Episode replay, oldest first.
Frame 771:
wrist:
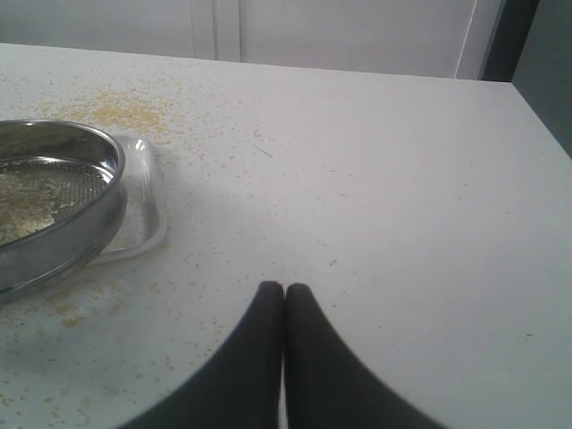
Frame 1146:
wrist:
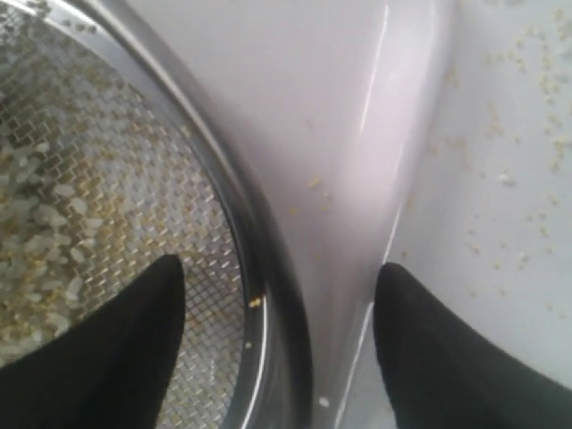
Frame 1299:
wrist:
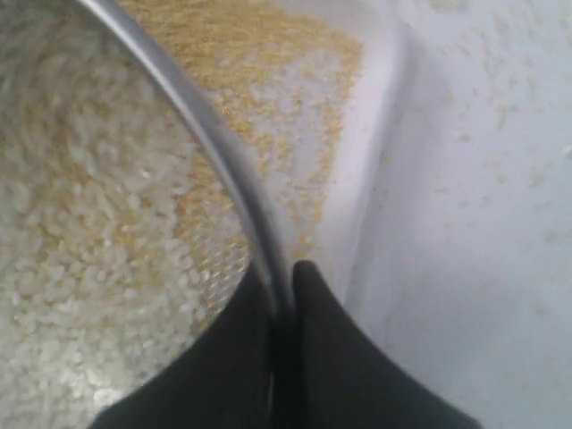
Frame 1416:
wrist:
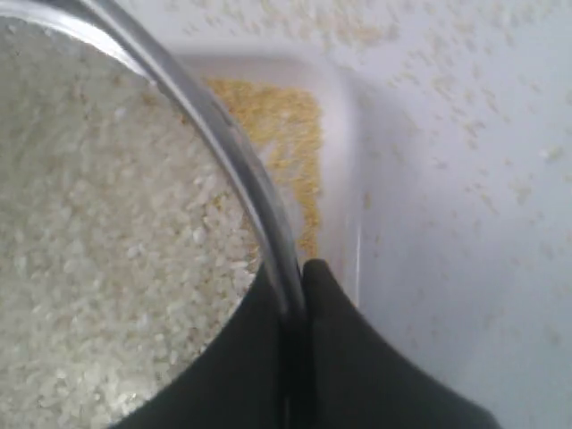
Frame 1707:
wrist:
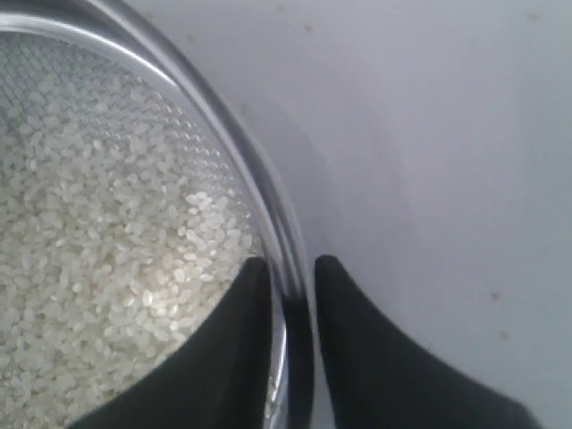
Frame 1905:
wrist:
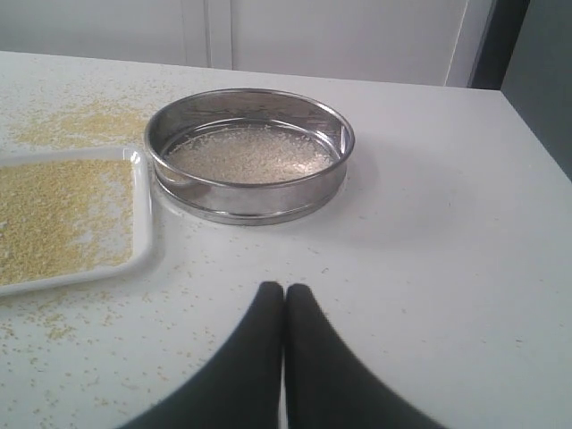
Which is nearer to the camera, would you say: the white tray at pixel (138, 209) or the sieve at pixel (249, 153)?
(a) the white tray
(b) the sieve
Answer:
a
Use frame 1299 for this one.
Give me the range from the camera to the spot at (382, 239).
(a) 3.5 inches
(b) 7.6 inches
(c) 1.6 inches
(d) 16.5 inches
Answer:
b
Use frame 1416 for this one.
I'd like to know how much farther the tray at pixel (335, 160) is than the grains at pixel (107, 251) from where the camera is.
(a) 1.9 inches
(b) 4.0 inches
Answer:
a
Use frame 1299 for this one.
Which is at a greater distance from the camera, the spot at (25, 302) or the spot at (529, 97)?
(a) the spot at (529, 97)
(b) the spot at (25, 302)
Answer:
a
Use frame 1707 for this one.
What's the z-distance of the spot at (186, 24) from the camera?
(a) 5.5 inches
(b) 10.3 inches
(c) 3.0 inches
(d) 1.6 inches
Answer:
a
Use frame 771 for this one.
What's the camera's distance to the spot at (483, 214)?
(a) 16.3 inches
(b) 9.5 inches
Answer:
a
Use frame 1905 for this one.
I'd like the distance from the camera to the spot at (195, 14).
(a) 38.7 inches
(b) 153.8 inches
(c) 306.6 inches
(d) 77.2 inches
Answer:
a
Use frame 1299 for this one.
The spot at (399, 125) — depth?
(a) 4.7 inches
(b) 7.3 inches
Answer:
b
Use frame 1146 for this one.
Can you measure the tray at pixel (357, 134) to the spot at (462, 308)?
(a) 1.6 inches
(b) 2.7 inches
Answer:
b
